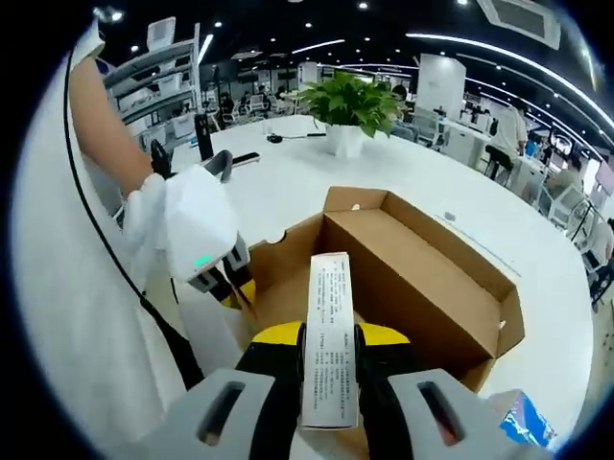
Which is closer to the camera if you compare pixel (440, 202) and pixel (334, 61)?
Pixel (440, 202).
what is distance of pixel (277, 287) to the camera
297 millimeters.
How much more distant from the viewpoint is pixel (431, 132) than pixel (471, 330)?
2441 millimeters.
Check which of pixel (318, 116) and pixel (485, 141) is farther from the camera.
Pixel (485, 141).
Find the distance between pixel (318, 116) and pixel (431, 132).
2880 millimeters.
